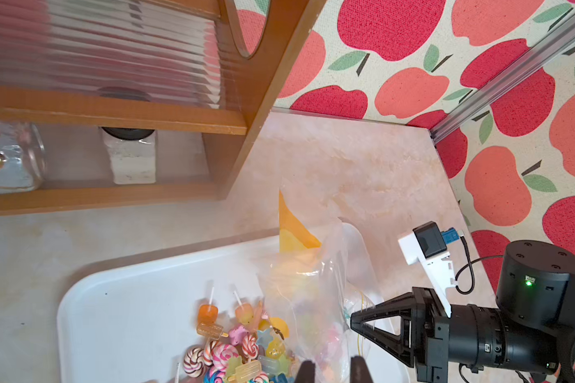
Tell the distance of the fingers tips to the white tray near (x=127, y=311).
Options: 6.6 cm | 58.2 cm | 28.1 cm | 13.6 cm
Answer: 28.1 cm
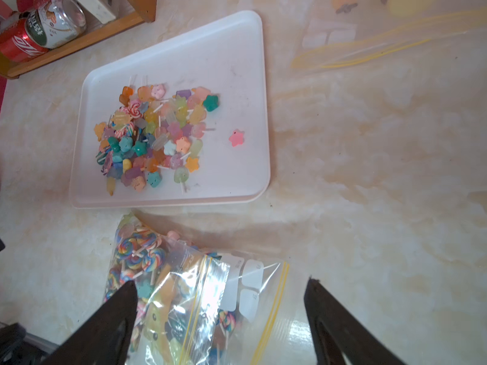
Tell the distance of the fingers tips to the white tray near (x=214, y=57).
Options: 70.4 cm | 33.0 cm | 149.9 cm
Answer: 33.0 cm
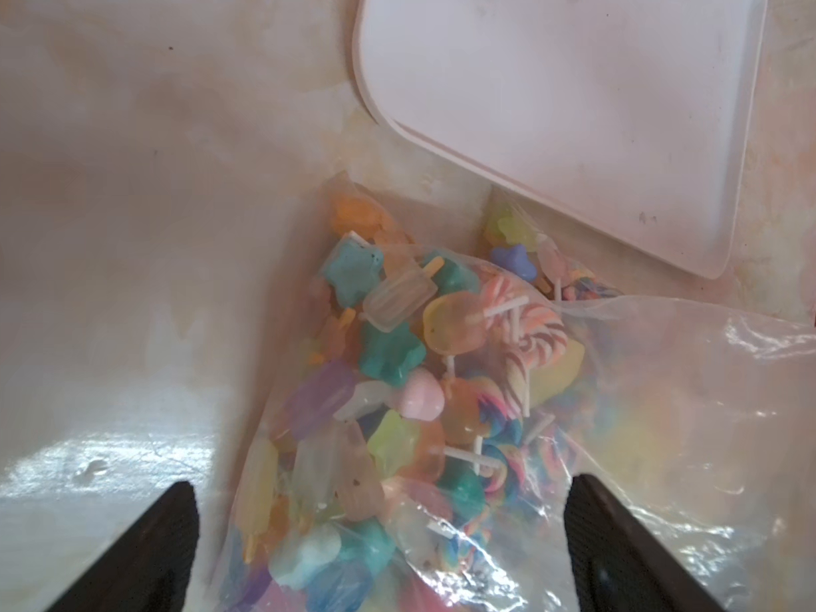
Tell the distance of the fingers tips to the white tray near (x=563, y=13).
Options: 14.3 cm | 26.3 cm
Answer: 26.3 cm
